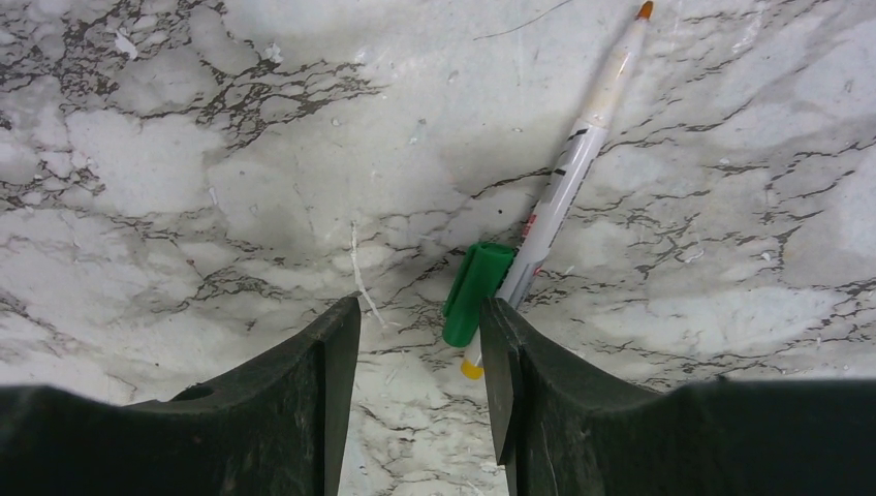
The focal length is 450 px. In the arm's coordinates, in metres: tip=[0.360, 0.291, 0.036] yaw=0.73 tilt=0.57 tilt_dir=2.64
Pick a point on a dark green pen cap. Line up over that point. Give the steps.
Dark green pen cap: at (488, 258)
Spot straight below the gripper: (433, 283)
Offset right in the image ~ 0.021 m
Offset up in the image ~ 0.015 m
Image right, in the arm's axes = (cos(yaw), sin(yaw)) = (cos(0.73), sin(0.73)) = (0.745, 0.667)
Image up, in the arm's axes = (-sin(yaw), cos(yaw)) = (-0.667, 0.745)
Move = offset right * image right + offset up * image up = 0.021 * (0.745, 0.667) + 0.015 * (-0.667, 0.745) = (0.006, 0.025) m
New position = tip + move = (0.360, 0.291) + (0.006, 0.025) = (0.366, 0.316) m
Distance to move = sqrt(0.006**2 + 0.025**2) = 0.026 m
Lined up before the move (within 0.02 m)? 0.026 >= 0.02, so no
